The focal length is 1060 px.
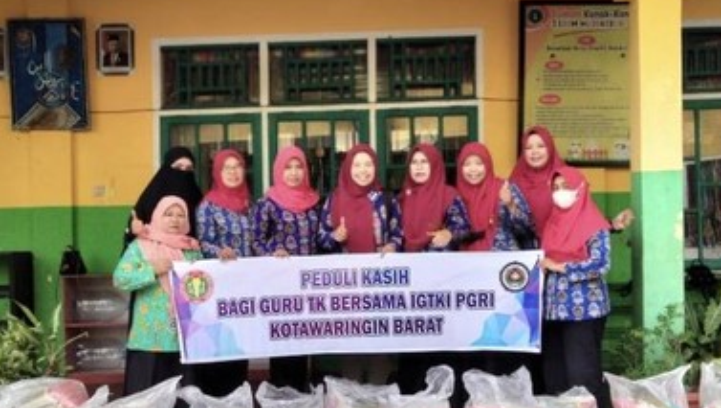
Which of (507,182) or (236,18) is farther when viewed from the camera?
(236,18)

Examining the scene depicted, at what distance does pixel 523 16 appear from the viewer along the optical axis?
7.95m

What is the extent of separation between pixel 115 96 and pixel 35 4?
2.91 feet

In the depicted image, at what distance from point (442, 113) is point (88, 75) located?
8.79ft

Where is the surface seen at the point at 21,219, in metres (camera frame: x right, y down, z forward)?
(-2.53, 0.11, 7.95)

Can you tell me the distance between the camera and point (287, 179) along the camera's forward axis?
19.8ft

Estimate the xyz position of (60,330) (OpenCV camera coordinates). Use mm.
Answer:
(-1910, 802, 6727)

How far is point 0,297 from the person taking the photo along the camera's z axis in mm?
7853

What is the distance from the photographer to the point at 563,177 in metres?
5.97

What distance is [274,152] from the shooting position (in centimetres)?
810

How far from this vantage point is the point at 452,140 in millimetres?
8070

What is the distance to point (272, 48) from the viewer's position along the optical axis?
809 centimetres

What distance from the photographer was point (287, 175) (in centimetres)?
603

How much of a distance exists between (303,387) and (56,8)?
3.66m

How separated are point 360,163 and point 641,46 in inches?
70.8

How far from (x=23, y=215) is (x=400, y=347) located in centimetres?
348

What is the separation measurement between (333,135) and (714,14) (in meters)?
2.99

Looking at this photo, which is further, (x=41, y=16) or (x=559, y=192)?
(x=41, y=16)

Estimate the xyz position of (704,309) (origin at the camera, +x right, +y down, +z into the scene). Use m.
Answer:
(2.06, 0.63, 6.37)

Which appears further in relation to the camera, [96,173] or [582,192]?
[96,173]

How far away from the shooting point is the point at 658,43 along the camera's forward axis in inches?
247
